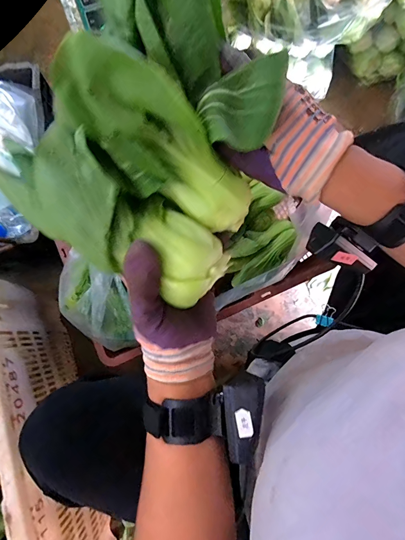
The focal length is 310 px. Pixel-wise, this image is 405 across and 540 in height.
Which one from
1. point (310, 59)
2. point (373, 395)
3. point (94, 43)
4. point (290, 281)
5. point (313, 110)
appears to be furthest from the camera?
point (310, 59)

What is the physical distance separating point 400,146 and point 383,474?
485mm

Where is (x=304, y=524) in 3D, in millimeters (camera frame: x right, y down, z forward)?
(55, 137, 166)

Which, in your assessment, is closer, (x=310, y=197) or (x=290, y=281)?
(x=310, y=197)

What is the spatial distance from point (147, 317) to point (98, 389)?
19.7 centimetres

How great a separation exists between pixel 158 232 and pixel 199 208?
0.125 feet

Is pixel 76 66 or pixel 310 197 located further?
pixel 310 197

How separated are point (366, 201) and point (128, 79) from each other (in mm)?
200

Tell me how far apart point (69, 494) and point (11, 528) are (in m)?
0.126

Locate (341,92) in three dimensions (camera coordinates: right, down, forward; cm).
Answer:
(37.2, -47.6, 82.4)

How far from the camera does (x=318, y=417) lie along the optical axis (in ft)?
0.696

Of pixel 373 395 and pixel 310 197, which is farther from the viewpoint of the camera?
pixel 310 197

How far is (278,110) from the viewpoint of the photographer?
210 millimetres

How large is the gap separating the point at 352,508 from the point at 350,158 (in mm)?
234

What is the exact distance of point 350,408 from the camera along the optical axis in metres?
0.200

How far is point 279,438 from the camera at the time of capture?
0.740ft

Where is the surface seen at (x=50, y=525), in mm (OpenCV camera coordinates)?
(-219, 367, 442)

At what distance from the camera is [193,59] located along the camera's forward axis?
7.98 inches

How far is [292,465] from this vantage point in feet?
0.640

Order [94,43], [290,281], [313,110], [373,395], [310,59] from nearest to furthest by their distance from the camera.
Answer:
1. [94,43]
2. [373,395]
3. [313,110]
4. [290,281]
5. [310,59]

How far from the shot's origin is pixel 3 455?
38.9 cm

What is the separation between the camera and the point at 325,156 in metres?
0.234

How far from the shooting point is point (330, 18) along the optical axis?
615mm
